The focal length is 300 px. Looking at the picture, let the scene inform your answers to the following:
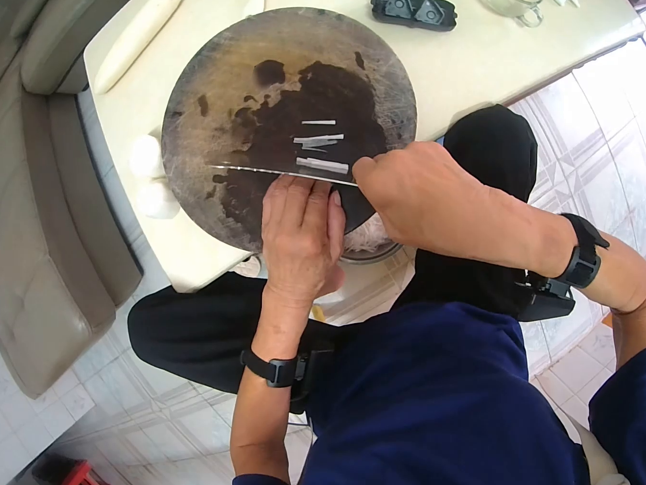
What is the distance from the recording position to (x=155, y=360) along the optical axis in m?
0.34

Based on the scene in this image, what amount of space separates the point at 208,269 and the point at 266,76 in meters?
0.26

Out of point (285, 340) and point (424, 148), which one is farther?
point (285, 340)

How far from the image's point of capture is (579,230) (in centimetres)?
16.4

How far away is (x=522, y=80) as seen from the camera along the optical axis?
0.983 feet

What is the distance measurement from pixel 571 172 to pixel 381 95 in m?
0.88

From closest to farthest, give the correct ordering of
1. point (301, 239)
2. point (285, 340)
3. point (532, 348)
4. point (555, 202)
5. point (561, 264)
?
1. point (561, 264)
2. point (301, 239)
3. point (285, 340)
4. point (555, 202)
5. point (532, 348)

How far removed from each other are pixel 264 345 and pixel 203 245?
0.545 feet

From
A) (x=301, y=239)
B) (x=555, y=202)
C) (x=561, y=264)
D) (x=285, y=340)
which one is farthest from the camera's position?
(x=555, y=202)

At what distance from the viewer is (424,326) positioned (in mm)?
350

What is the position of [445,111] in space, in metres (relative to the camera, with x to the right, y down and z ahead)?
(0.151, -0.164, 0.319)

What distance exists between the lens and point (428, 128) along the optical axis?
1.076 ft

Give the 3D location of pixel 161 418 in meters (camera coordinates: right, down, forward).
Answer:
(-0.782, 0.833, 1.069)

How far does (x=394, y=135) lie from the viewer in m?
0.30

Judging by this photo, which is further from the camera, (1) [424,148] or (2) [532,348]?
(2) [532,348]

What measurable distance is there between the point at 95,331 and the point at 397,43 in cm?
90.3

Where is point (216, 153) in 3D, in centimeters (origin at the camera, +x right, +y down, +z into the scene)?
(-12.6, -10.5, 32.2)

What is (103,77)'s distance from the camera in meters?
0.34

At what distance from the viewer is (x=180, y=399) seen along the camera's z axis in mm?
1011

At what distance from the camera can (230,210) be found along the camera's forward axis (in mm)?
329

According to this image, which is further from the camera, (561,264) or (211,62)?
(211,62)

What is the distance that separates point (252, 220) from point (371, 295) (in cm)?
58.5

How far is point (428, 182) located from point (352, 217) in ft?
0.44
